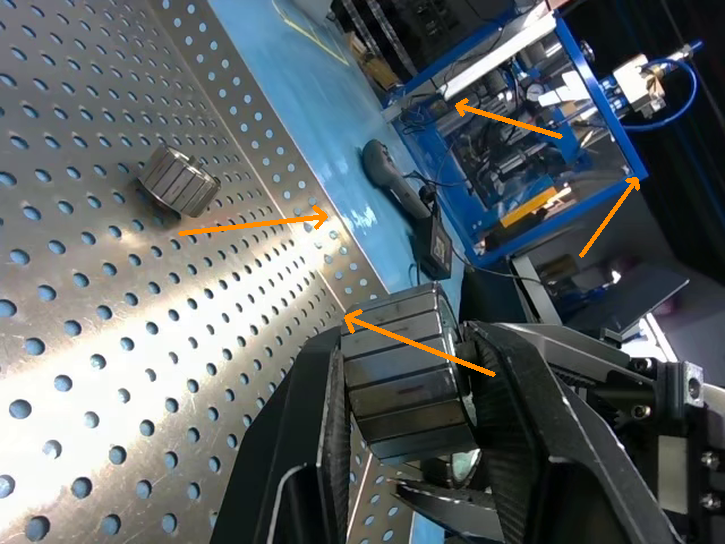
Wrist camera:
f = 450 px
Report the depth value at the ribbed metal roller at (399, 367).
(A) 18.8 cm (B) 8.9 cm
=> (B)
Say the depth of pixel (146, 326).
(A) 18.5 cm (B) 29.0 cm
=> (A)
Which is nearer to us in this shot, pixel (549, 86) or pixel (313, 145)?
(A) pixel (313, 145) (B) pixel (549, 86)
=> (A)
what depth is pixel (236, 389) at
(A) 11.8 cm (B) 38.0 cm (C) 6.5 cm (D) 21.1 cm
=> (D)
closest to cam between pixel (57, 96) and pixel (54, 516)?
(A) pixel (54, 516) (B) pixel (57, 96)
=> (A)
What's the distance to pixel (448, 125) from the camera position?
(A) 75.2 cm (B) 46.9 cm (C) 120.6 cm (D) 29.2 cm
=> (C)
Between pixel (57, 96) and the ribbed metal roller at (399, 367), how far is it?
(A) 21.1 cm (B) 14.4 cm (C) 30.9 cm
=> (A)
